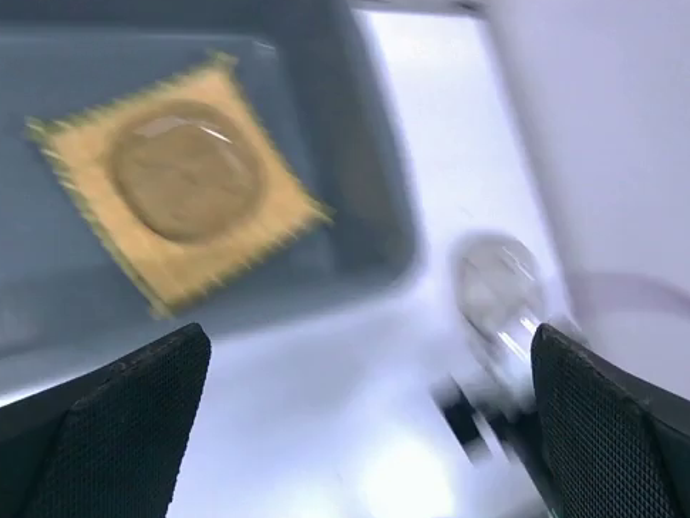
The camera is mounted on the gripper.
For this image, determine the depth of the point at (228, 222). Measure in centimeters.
60.5 cm
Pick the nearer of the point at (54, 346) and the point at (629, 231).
the point at (54, 346)
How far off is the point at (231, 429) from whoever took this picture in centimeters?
57.1 cm
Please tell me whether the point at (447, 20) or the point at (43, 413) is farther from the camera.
the point at (447, 20)
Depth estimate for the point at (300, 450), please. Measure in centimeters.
59.7 cm
